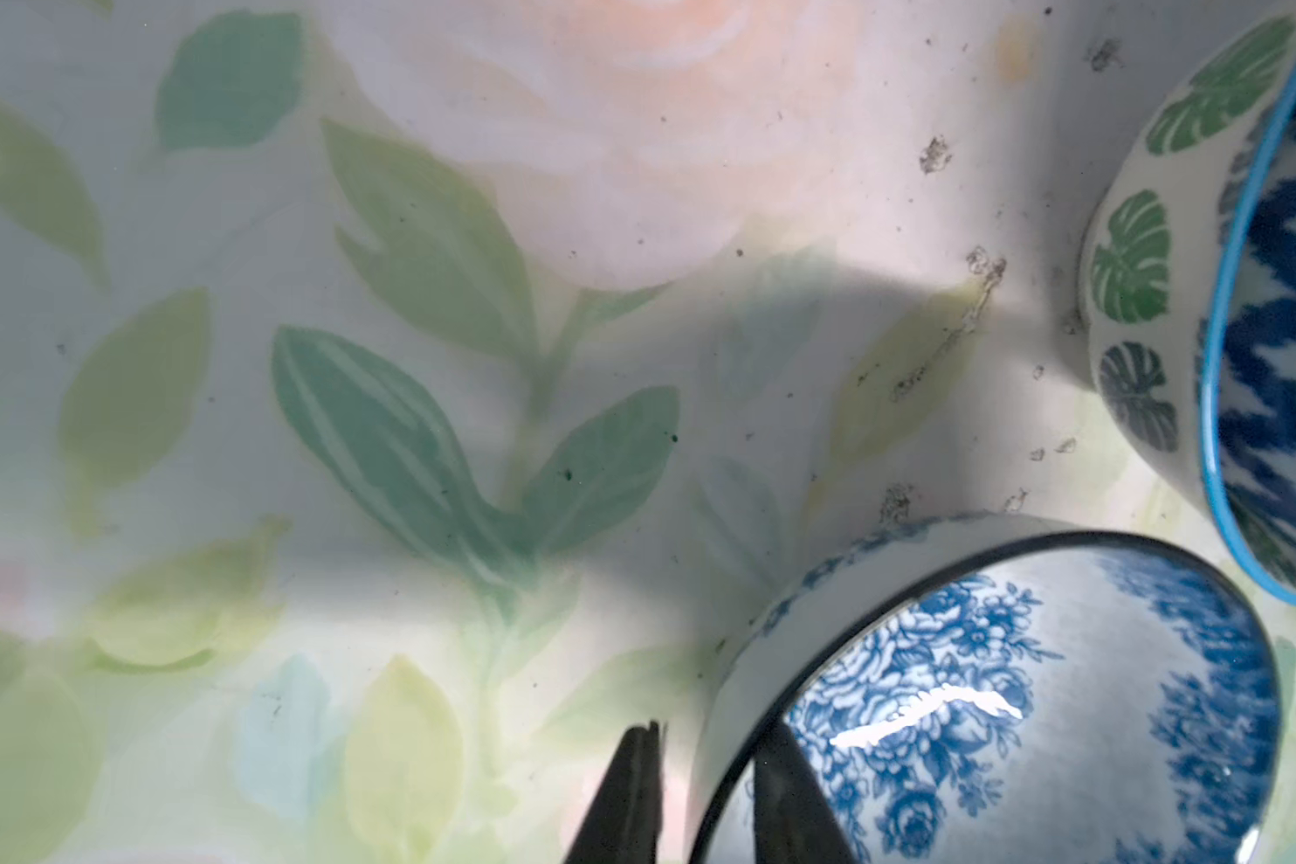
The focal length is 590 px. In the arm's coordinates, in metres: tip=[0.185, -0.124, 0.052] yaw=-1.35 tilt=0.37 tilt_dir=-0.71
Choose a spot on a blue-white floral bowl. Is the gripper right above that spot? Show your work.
Blue-white floral bowl: at (1036, 717)
Spot straight below the gripper: (707, 730)
Gap right in the image ≈ 0.081 m
Gap up in the image ≈ -0.027 m, after correcting for the viewing angle (in raw pixels, the point is above the landing spot)
Image right, in the arm's axes = (cos(yaw), sin(yaw)) = (cos(-1.35), sin(-1.35)) = (0.219, -0.976)
Image up, in the arm's axes = (-sin(yaw), cos(yaw)) = (0.976, 0.219)
Move = gap right * image right + gap up * image up = 0.081 * (0.219, -0.976) + (-0.027) * (0.976, 0.219) = (-0.009, -0.085) m
New position = tip + move = (0.185, -0.124) + (-0.009, -0.085) = (0.176, -0.209) m
Distance to move = sqrt((-0.009)^2 + (-0.085)^2) = 0.085 m
Lined up (within 0.02 m)? 0.085 >= 0.02, so no
